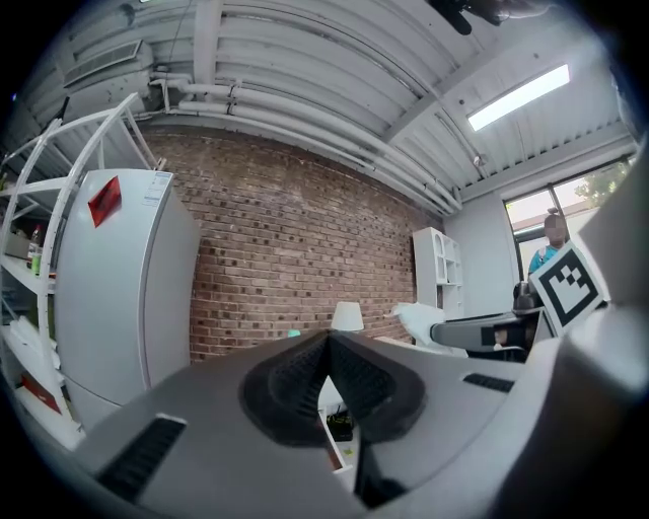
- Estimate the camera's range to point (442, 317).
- 180mm
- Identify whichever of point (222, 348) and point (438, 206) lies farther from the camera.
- Point (438, 206)
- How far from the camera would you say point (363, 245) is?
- 1427mm
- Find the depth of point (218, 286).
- 848mm
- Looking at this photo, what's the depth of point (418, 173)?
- 1517mm
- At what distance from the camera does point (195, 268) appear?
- 795mm
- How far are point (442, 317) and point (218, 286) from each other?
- 1078mm
